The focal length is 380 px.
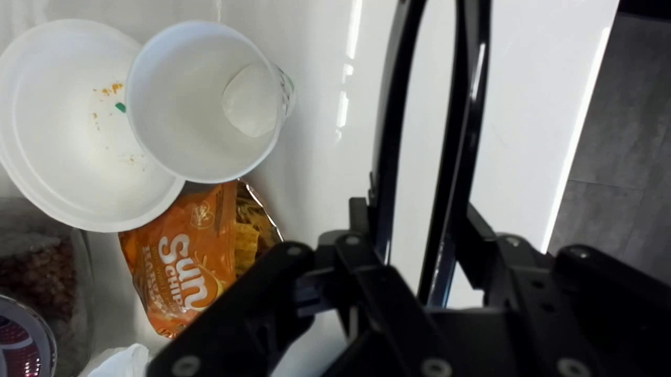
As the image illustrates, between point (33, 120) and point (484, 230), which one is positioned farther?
point (33, 120)

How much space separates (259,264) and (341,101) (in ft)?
0.753

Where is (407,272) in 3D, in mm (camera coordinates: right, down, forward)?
(64, 76, 357)

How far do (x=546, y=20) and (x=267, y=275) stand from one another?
29.7cm

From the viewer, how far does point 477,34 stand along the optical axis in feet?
0.410

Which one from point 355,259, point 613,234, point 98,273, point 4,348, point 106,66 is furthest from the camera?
point 613,234

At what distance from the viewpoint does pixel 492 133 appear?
31.6 cm

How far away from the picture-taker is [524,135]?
1.028ft

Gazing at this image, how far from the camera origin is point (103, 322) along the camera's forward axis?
396 mm

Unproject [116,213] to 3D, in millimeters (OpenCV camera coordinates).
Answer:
(-180, 19, 312)

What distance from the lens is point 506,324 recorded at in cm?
9.3

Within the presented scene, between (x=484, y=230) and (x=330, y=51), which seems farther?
(x=330, y=51)

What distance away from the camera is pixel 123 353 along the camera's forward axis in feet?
0.971

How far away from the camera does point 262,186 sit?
1.129ft

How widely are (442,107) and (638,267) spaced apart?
129.3cm

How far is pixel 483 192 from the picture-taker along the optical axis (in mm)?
329

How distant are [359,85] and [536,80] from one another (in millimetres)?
138
